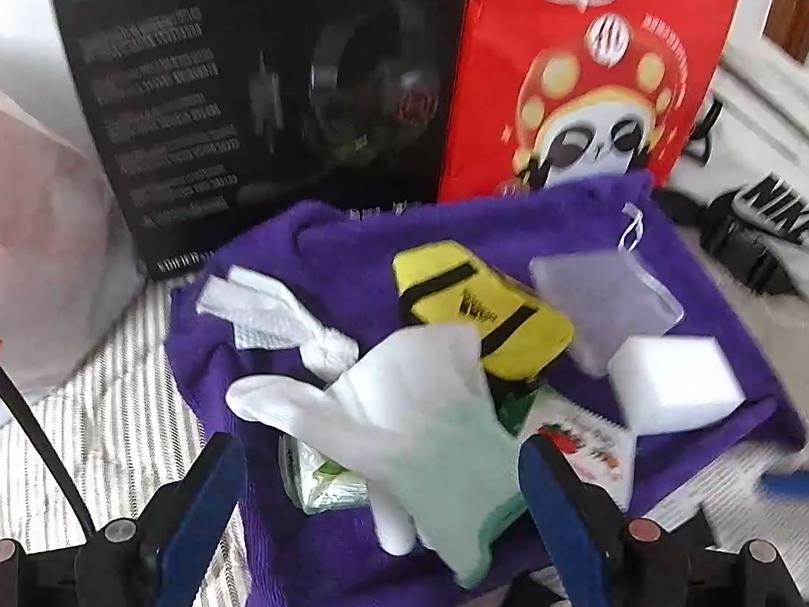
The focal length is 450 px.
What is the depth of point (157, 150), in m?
0.206
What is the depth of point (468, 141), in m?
0.265
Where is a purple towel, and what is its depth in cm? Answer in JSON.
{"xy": [316, 582], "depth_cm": 16.3}
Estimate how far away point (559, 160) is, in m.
0.284
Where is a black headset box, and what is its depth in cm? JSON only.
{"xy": [272, 71], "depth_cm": 19.5}
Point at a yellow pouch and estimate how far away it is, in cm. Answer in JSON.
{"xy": [484, 312], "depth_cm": 24.8}
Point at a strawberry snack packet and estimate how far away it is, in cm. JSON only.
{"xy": [580, 450], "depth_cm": 19.1}
